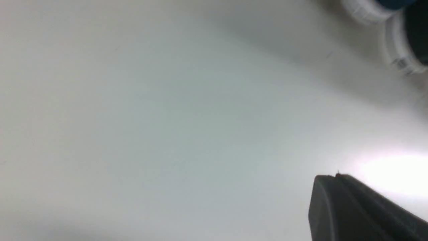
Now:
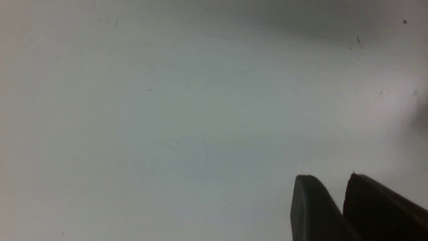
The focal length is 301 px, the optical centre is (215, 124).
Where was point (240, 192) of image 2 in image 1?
[193, 162]
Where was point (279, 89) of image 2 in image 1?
[237, 78]
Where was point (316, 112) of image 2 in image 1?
[265, 106]
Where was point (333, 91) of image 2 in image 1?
[279, 91]
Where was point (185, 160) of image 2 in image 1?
[146, 119]
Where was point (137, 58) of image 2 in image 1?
[118, 16]
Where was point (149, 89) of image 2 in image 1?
[124, 46]
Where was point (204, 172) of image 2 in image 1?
[162, 135]
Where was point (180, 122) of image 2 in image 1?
[148, 82]
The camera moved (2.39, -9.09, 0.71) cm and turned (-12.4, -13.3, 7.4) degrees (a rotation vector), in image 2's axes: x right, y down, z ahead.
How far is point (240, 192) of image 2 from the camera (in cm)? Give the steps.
Match in image 1: (193, 162)
Lens distortion: small
Corrected for the turn = (193, 162) rotated by (12.4, 13.3, -7.4) degrees = (264, 94)
Parallax in y = 94 - 192 = -98 px
Pixels from centre = 94 - 124 = -30 px
Depth = (focal length × move down - pixels from centre × move ahead) / parallax = (301 × (-9.09) - (-30) × 0.71) / (-98) = (-2736.09 - (-21.3)) / (-98) = -2714.79 / (-98) = 27.7 cm
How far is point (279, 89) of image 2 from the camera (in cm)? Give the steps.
Match in image 1: (237, 78)
Lens distortion: small
Corrected for the turn = (237, 78) rotated by (12.4, 13.3, -7.4) degrees = (302, -4)
Parallax in y = -4 - 89 = -93 px
Pixels from centre = -4 - 124 = -128 px
Depth = (focal length × move down - pixels from centre × move ahead) / parallax = (301 × (-9.09) - (-128) × 0.71) / (-93) = (-2736.09 - (-90.88)) / (-93) = -2645.21 / (-93) = 28.4 cm
